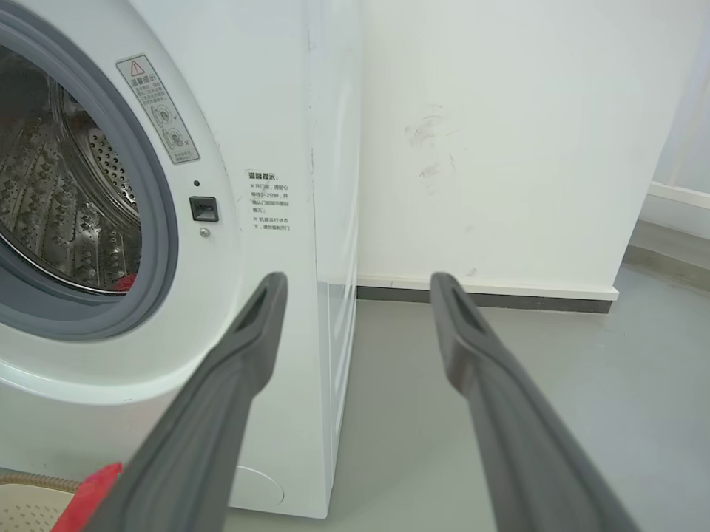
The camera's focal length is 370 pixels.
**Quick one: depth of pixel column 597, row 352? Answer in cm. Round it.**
86 cm

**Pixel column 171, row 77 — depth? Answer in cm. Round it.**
26 cm

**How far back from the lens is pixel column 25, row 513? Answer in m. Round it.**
0.45 m

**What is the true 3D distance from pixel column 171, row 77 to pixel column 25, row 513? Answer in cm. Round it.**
57 cm

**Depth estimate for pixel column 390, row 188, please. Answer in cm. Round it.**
90 cm

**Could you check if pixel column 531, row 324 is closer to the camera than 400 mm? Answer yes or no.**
no

